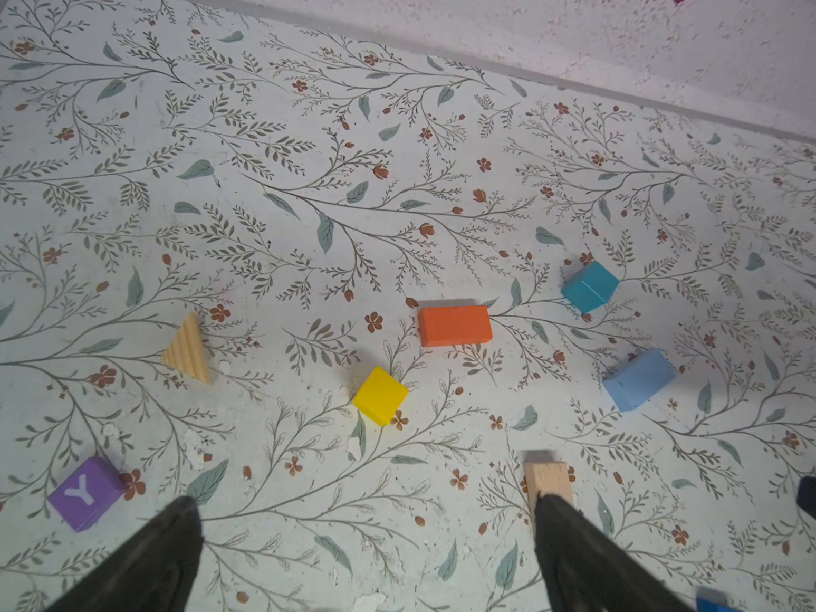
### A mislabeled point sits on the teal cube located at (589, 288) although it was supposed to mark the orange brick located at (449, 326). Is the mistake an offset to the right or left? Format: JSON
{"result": "right"}

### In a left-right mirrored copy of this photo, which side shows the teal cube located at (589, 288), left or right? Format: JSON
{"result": "left"}

